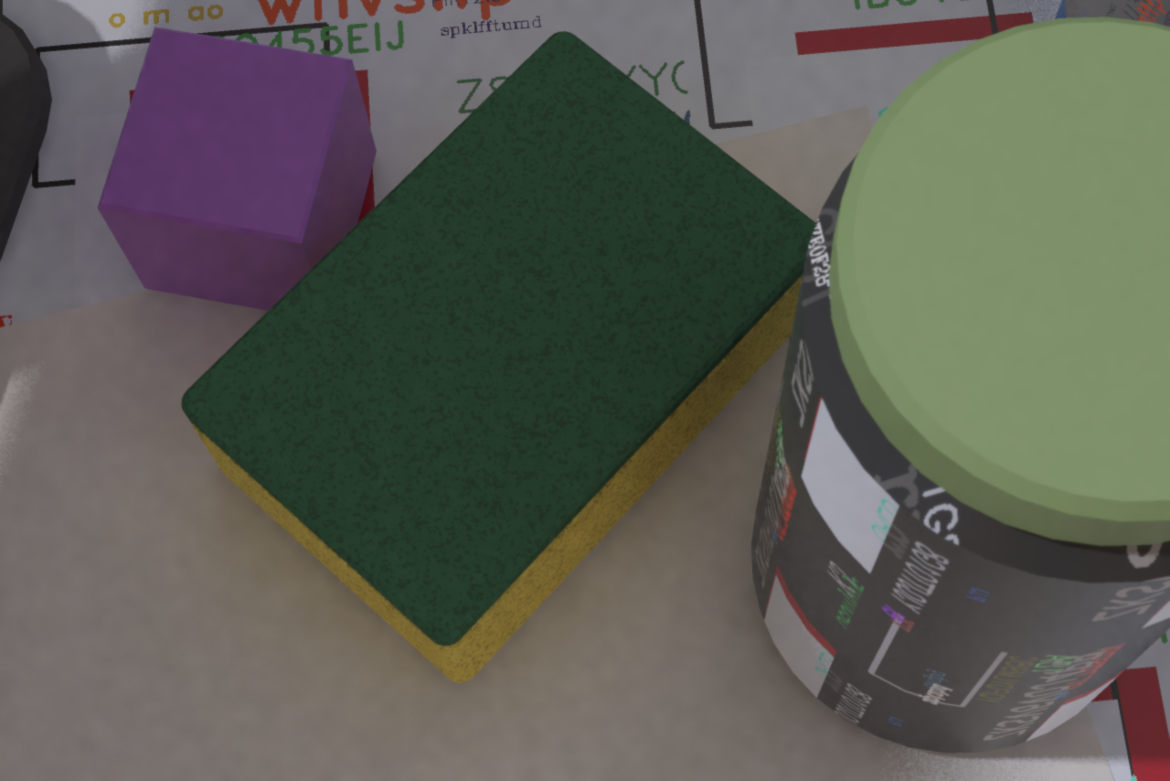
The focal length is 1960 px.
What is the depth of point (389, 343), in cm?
37.6
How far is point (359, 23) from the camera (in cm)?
44.7
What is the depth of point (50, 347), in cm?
42.0
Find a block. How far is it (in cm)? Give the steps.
Location: (236, 166)
Opposite edges: (215, 300), (261, 44)
Size in pixels = √((261 − 215)² + (300 − 44)²) = 260 px
Actual size ≈ 5.6 cm
Depth = focal length × actual size / size in pixels = 1960 × 5.6 / 260 = 42.2 cm
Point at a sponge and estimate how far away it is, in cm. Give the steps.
Location: (506, 351)
Opposite edges: (372, 210), (658, 477)
Size in pixels = √((658 − 372)² + (477 − 210)²) = 391 px
Actual size ≈ 7.8 cm
Depth = focal length × actual size / size in pixels = 1960 × 7.8 / 391 = 39.1 cm
